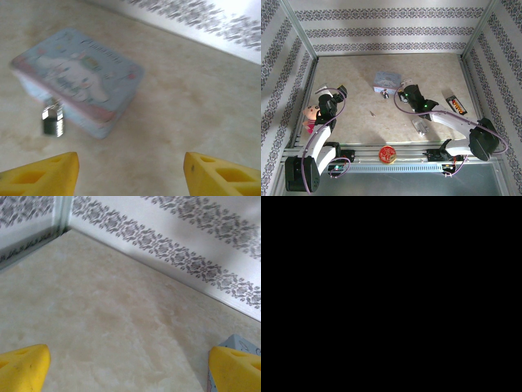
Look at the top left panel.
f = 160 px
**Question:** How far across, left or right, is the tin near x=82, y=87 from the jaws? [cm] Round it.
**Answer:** Best guess: 7 centimetres to the left.

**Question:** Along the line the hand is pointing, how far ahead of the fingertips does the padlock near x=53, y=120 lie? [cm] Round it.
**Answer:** 14 centimetres in the pointing direction.

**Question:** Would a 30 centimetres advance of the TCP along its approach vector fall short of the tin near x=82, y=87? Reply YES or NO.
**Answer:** NO

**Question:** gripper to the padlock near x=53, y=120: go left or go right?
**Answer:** Left.

